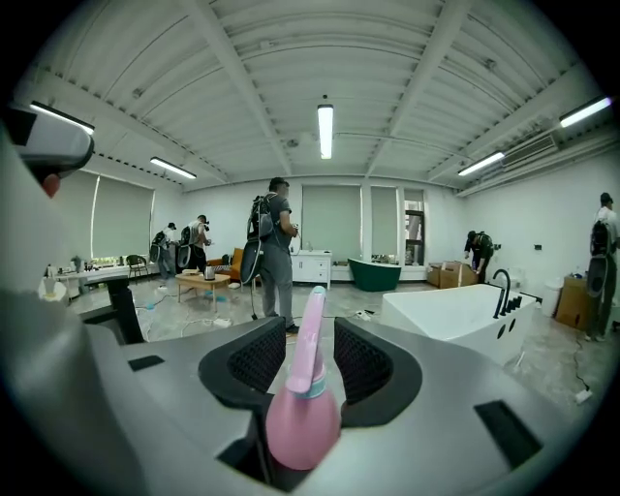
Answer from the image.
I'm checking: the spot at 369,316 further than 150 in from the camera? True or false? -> false
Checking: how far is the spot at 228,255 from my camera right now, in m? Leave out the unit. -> 3.776
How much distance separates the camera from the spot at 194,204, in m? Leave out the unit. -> 3.939
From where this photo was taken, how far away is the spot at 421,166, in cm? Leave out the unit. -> 274.5
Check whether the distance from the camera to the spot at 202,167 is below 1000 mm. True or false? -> false
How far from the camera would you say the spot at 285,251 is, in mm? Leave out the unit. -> 1357
